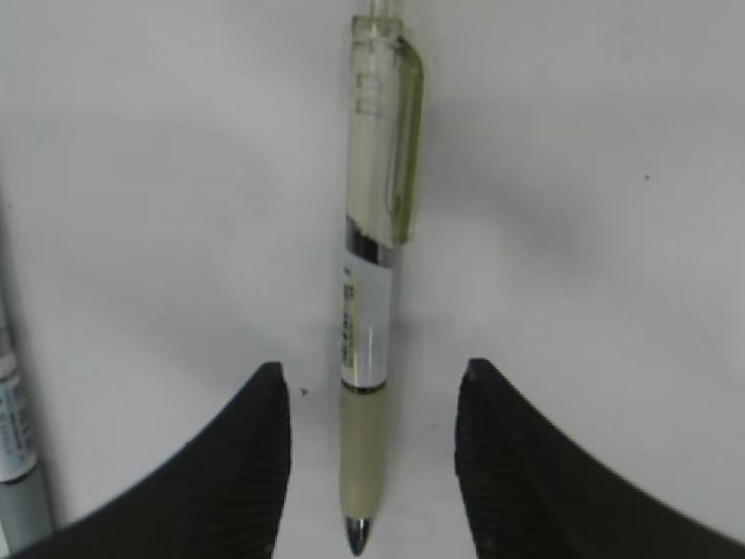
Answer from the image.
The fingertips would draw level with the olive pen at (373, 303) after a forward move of 0.017 m.
